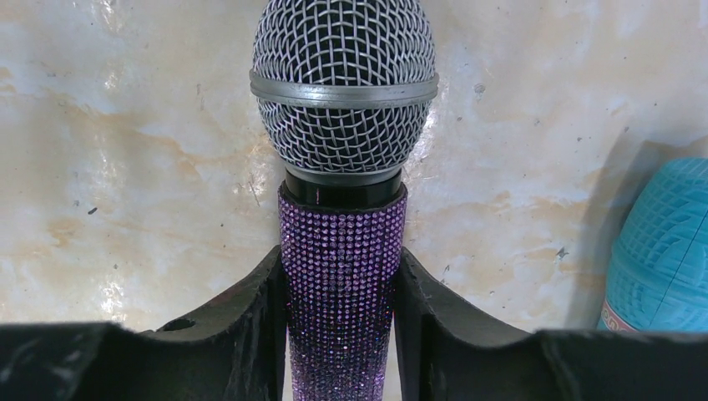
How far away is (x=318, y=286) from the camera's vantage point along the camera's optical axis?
0.354ft

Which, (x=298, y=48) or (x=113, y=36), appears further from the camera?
(x=113, y=36)

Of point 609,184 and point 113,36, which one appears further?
point 609,184

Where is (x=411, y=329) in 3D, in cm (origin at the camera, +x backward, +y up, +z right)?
(-9.1, -3.2, 1.4)

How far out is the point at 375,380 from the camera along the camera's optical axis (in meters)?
0.127

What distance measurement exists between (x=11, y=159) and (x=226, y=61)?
0.089 meters

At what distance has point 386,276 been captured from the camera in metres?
0.112

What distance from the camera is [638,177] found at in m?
0.144

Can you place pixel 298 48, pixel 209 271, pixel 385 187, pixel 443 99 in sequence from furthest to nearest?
pixel 209 271 > pixel 443 99 > pixel 385 187 > pixel 298 48

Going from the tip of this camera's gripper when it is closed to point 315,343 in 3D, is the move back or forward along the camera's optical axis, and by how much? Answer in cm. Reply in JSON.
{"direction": "back", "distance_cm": 3.3}

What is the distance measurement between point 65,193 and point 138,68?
0.193 ft

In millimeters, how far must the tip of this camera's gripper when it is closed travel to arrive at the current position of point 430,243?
36

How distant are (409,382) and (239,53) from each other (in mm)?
114

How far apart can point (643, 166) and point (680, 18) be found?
5.3 centimetres

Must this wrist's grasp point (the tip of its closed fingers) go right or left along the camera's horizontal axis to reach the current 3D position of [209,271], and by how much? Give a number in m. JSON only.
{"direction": "left", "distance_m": 0.058}

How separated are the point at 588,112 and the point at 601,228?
0.053m

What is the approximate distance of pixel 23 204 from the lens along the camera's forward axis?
0.453 feet

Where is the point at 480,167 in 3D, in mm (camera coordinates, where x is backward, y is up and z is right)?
(-140, 14, 49)

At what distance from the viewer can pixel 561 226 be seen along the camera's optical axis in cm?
15.2

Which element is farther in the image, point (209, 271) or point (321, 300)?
point (209, 271)

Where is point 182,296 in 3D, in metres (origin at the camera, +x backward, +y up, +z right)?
(-0.158, -0.041, -0.076)

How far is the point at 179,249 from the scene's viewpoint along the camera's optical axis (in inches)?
5.86

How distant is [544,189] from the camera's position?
145 mm

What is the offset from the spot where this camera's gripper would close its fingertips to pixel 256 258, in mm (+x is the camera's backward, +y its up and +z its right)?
(-3, -3, -37)

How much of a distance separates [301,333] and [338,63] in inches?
3.28

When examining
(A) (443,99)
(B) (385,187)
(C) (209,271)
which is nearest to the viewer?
(B) (385,187)

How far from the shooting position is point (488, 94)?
129mm
